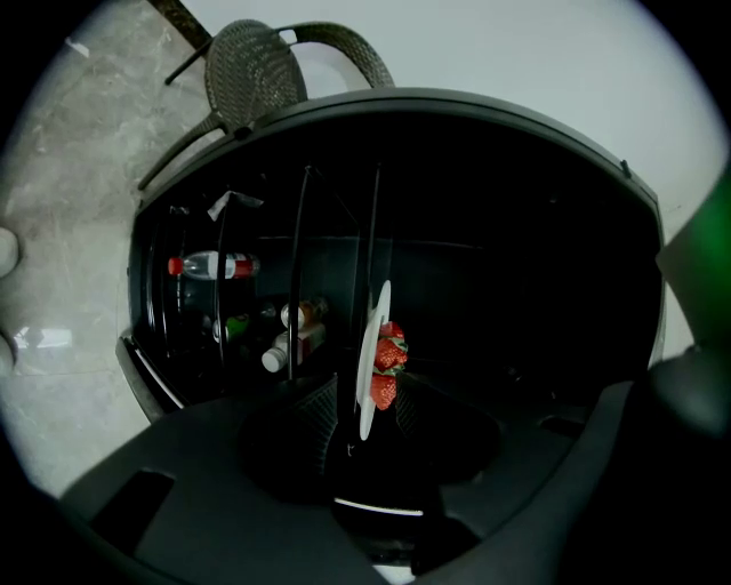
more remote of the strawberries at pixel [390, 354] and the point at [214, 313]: The point at [214, 313].
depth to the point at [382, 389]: 14.3 cm.
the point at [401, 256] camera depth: 36.1 cm.
